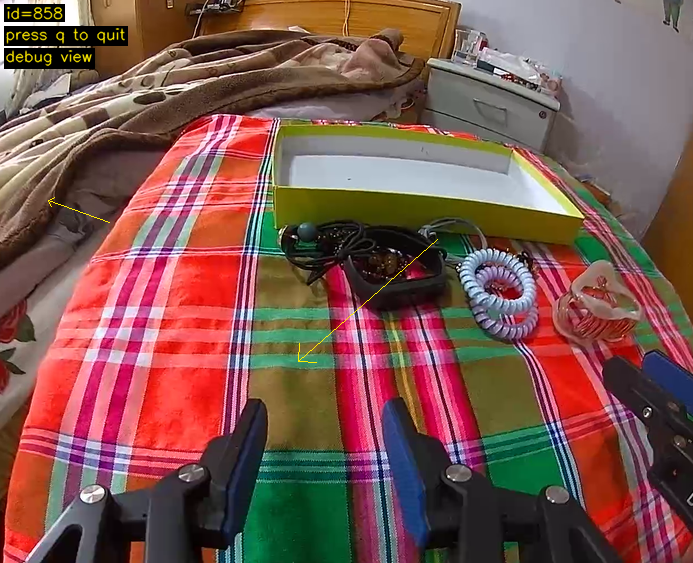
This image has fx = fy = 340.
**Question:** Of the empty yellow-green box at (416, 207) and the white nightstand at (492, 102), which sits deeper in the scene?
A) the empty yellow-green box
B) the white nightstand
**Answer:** B

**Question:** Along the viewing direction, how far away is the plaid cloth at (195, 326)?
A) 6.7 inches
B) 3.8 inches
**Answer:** A

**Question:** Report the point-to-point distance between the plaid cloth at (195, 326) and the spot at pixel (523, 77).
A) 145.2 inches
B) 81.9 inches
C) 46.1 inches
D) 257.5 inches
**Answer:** C

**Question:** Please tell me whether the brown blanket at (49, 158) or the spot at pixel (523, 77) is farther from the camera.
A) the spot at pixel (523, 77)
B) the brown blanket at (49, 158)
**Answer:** A

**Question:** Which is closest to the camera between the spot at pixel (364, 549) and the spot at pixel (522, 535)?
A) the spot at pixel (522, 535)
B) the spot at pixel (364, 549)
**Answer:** A

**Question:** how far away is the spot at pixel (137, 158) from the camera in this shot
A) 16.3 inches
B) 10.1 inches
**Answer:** A

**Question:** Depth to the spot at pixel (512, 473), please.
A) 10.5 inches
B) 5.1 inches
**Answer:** B

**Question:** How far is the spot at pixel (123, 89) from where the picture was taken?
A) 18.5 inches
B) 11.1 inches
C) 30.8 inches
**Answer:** C

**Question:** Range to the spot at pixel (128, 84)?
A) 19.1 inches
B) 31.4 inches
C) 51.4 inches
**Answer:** B

